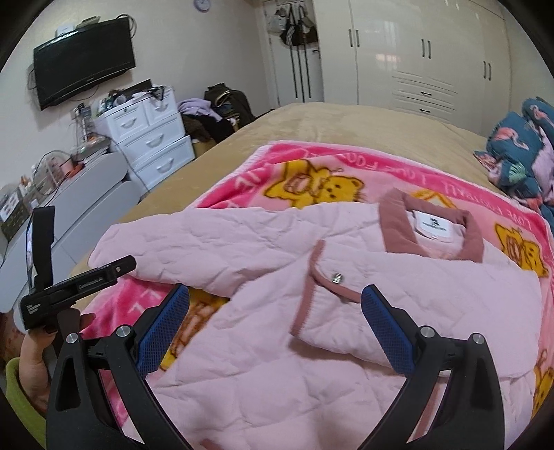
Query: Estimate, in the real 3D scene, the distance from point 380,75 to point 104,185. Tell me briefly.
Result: Point 380,75 and point 104,185 sit about 2623 mm from each other.
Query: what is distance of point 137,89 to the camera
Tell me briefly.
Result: The camera sees point 137,89 at a depth of 995 mm.
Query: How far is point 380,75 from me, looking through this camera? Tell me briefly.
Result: Along the camera's viewing axis, point 380,75 is 1656 mm out.
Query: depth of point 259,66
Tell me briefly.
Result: Seen from the camera, point 259,66 lies at a depth of 2472 mm.
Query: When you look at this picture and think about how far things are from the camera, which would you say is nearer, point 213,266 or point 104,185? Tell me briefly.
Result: Of point 213,266 and point 104,185, the lower depth value goes to point 213,266.
